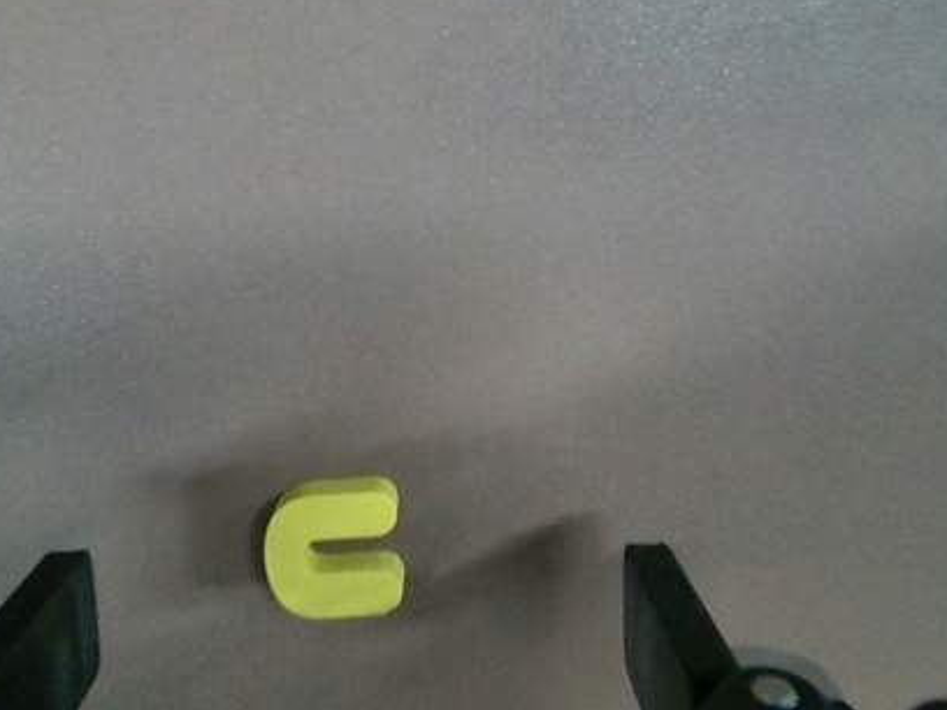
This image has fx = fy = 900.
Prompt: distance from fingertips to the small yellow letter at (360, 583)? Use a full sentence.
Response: Right now, the small yellow letter at (360, 583) is 4 millimeters from the gripper tips.

